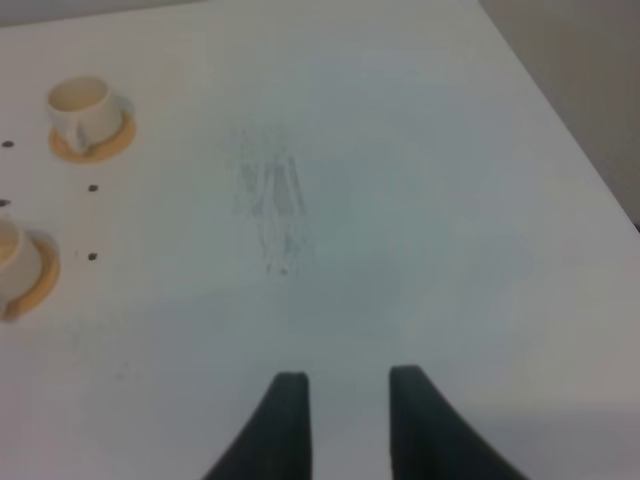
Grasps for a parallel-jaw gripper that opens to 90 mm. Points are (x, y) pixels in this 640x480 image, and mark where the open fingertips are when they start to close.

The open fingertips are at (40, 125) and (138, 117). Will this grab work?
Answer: Yes

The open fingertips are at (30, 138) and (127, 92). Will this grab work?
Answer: Yes

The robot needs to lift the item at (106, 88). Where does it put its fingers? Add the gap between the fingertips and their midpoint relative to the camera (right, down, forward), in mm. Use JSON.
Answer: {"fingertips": [[41, 135], [134, 106]], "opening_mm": 72, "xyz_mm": [-178, -96, 472]}

